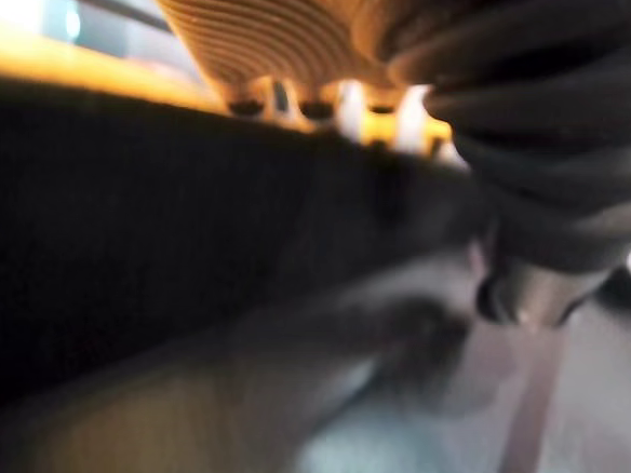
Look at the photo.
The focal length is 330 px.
the surface at column 523, row 302 distance from lens = 8.5 cm.
3D distance between the surface at column 291, row 140 and the surface at column 240, row 426 = 6.4 cm.
camera-to-surface at column 13, row 79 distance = 5.5 cm.
line length the surface at column 135, row 392 to the surface at column 535, row 329 = 11.2 cm.
